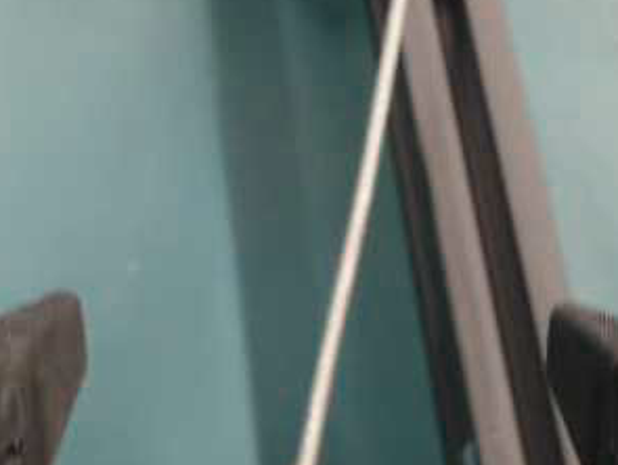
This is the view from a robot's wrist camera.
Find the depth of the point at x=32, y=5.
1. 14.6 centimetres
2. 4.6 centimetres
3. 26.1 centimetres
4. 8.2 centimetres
3.
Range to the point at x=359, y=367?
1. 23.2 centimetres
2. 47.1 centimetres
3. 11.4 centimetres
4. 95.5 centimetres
1.
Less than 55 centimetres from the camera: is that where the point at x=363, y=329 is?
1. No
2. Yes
2.
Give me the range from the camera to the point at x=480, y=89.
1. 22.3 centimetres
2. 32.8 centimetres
1.
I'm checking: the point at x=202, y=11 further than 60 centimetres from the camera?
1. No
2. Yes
1.
